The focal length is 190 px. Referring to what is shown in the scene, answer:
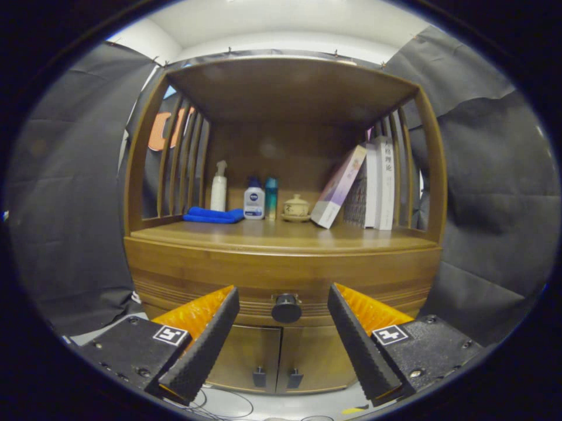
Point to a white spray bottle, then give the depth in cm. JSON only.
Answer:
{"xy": [219, 187], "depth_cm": 57.7}

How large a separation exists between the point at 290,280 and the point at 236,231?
17.4 centimetres

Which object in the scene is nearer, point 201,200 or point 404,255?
point 404,255

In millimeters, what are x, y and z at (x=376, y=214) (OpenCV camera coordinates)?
(259, 13, 468)

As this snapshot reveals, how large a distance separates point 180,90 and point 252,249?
46.9 cm

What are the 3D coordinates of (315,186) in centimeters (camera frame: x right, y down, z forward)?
(11.9, -9.3, 63.5)

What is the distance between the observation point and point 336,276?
0.253m

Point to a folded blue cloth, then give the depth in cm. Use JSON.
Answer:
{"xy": [213, 215], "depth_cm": 48.7}

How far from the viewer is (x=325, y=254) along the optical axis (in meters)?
0.255

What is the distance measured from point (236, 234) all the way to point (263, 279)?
12.7 centimetres

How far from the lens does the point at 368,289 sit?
253 millimetres

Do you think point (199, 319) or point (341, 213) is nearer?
point (199, 319)

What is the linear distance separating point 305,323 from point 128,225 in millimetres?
356

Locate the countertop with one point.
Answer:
(280, 234)

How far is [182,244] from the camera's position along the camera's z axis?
263mm

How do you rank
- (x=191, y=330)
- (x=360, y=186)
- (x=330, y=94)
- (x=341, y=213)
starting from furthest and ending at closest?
(x=341, y=213), (x=360, y=186), (x=330, y=94), (x=191, y=330)

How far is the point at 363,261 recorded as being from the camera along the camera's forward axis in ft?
0.824

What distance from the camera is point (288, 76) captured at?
1.015ft

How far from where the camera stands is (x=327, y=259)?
25.3cm

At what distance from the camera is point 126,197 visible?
24.3cm

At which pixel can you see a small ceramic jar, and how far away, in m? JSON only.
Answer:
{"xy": [295, 207], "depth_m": 0.569}

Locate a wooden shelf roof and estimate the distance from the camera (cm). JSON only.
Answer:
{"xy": [286, 88], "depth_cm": 36.0}
